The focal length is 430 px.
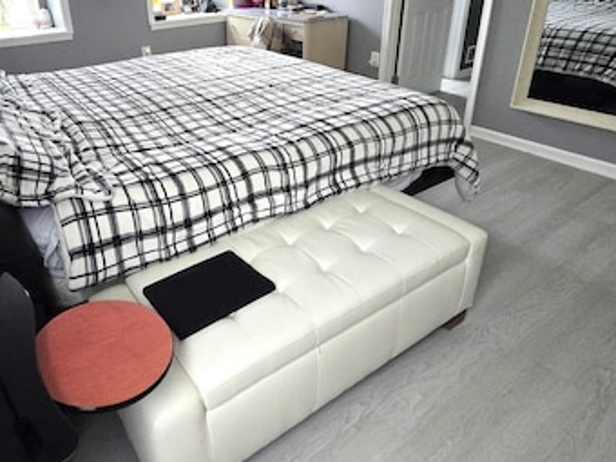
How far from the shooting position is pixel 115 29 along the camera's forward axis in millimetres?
3488

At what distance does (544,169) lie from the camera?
9.94ft

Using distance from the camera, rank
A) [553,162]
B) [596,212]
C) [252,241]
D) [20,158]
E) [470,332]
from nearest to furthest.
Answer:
[20,158] → [252,241] → [470,332] → [596,212] → [553,162]

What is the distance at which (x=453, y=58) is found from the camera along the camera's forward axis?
4.48 m

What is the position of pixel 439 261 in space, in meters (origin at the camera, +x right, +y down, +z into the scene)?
(0.40, 0.08, 1.53)

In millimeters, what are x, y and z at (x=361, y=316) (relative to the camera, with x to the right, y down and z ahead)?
(136, 226, 1368)

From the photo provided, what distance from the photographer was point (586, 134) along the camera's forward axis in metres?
2.96

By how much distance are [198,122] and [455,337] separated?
130 centimetres

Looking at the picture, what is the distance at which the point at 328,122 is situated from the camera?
5.75 feet

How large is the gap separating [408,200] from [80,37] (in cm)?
323

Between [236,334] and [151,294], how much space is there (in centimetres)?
28

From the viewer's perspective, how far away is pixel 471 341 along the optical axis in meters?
1.82

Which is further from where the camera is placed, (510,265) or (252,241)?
(510,265)

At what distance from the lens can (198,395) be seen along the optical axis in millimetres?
1065

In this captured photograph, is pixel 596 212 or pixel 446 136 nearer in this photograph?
pixel 446 136

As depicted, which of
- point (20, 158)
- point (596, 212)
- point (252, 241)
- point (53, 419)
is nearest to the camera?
point (53, 419)

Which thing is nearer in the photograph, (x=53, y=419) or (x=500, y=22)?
(x=53, y=419)

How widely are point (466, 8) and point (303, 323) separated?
4197 mm

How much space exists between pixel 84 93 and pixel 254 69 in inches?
38.1

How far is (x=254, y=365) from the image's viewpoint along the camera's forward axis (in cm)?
114

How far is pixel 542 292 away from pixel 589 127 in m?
1.47

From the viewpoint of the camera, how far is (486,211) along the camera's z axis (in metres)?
2.57

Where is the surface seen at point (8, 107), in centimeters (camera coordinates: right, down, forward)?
(-113, -46, 143)
